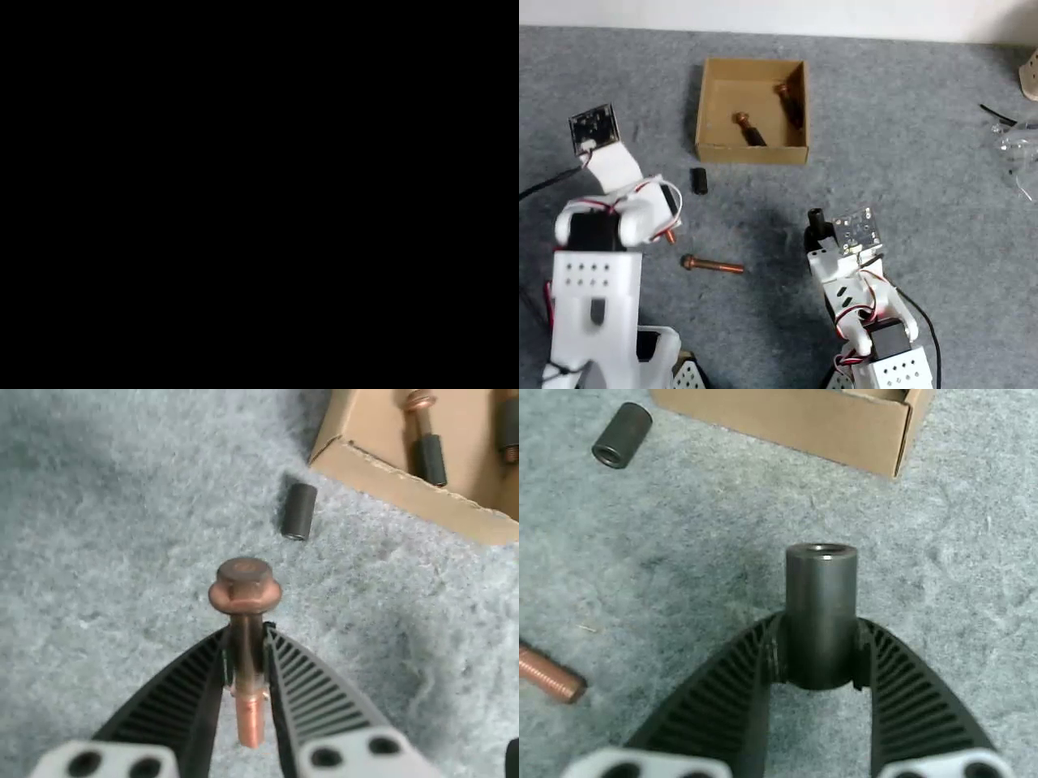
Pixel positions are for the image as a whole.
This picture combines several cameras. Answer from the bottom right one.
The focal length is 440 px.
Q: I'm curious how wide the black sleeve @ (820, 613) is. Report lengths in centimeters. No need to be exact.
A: 2 cm.
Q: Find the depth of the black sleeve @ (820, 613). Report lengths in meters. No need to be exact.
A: 0.11 m.
